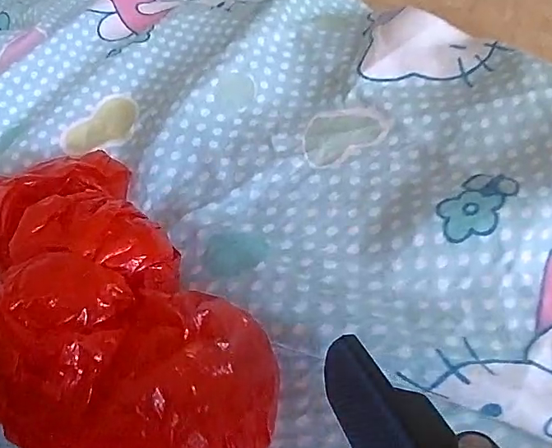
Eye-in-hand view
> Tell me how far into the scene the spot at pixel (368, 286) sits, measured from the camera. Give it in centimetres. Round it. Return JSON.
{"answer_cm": 15}
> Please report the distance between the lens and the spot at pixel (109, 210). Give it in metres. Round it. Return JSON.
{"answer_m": 0.14}
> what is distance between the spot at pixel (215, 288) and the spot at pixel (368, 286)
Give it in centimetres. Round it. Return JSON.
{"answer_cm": 5}
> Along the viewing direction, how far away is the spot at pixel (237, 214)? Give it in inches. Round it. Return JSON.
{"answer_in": 7}
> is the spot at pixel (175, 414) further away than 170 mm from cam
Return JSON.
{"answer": false}
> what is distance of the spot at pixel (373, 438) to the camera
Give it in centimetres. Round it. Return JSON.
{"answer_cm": 9}
